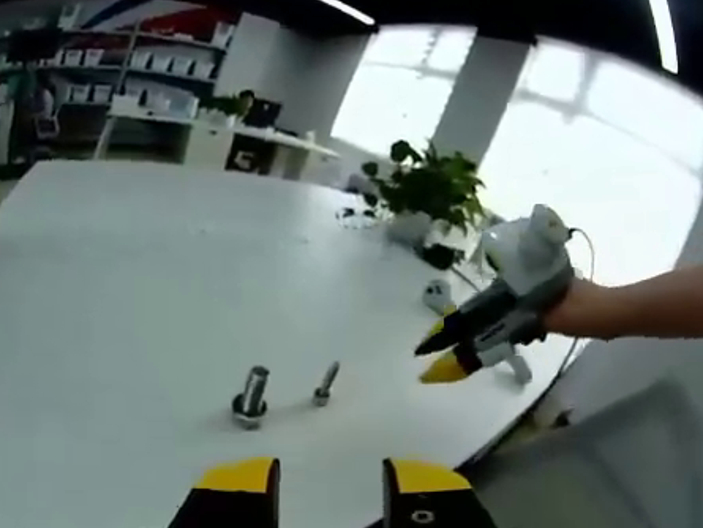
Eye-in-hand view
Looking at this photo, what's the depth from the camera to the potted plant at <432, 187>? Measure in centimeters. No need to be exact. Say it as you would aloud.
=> one hundred five centimetres
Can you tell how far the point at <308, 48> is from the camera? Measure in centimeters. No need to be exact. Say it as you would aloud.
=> five hundred one centimetres
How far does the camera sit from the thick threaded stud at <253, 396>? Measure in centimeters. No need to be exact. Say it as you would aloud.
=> twenty-eight centimetres
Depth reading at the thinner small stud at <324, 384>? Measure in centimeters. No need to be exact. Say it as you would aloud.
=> thirty-six centimetres
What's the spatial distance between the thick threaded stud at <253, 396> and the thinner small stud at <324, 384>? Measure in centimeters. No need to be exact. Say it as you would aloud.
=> ten centimetres
